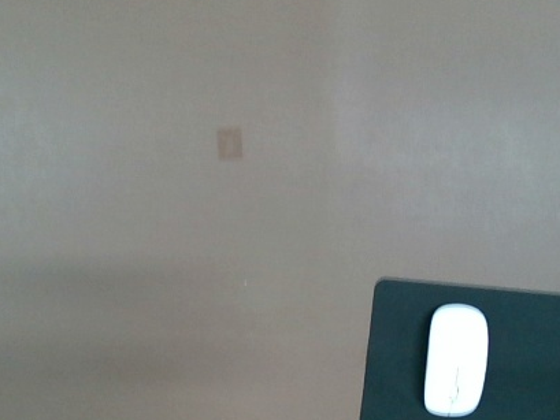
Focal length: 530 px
### Looking at the mouse at 455,360, how wide is it, in cm?
6.1

### How long would the mouse at 455,360 be if I held it up to a ruler, in cm?
11.7

### What's the distance to the mouse at 455,360 from the camera position, in cm?
53.1

